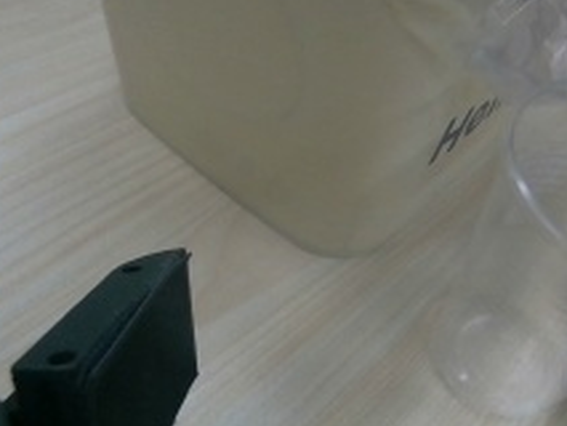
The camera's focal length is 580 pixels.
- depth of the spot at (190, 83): 21.0 cm
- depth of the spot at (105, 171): 24.1 cm
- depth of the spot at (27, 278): 20.7 cm
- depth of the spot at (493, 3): 13.9 cm
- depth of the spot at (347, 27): 14.5 cm
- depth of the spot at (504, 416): 18.6 cm
